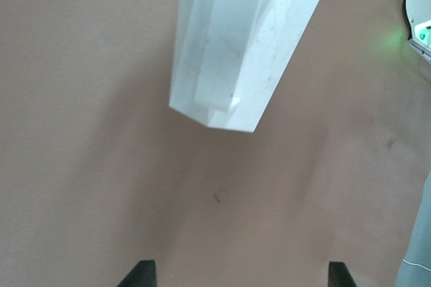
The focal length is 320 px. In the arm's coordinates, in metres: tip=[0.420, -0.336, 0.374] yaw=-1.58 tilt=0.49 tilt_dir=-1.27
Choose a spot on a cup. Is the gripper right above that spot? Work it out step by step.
Cup: pixel (243, 43)
Where the gripper would land: (148, 216)
Gap right in the image ≈ 0.011 m
Gap up in the image ≈ 0.136 m
Image right, in the arm's axes = (cos(yaw), sin(yaw)) = (cos(-1.58), sin(-1.58)) = (-0.009, -1.000)
Image up, in the arm's axes = (-sin(yaw), cos(yaw)) = (1.000, -0.009)
Move = gap right * image right + gap up * image up = 0.011 * (-0.009, -1.000) + 0.136 * (1.000, -0.009) = (0.136, -0.012) m
New position = tip + move = (0.420, -0.336) + (0.136, -0.012) = (0.556, -0.348) m
Distance to move = sqrt(0.136^2 + (-0.012)^2) = 0.137 m
Lined up (within 0.02 m)? 0.137 >= 0.02, so no
